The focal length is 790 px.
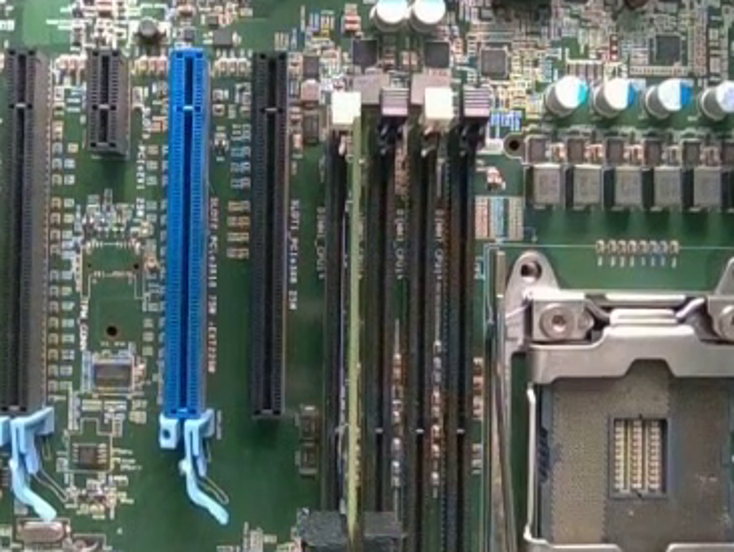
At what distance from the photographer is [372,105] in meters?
0.197

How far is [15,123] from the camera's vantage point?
7.45 inches

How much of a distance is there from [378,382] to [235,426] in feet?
0.125

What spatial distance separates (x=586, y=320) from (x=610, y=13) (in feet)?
0.265

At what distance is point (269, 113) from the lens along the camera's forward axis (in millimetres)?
195

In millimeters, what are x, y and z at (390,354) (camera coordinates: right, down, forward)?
(6, 20, 203)

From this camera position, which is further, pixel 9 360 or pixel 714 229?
pixel 714 229

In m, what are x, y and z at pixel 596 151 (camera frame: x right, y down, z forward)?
(0.060, -0.033, 0.209)

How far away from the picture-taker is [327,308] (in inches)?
7.97

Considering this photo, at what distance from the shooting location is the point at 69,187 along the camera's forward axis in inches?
7.75

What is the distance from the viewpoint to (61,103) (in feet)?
0.644

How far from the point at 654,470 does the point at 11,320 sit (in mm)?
168

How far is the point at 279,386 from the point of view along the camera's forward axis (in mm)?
198

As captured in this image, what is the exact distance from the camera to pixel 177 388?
193 millimetres

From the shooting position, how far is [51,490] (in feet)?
0.649

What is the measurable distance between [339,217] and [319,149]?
0.061ft

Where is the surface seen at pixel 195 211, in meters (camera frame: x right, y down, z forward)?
(-0.043, -0.016, 0.194)

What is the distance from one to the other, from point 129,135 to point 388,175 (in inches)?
2.64

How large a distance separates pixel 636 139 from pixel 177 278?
4.88 inches
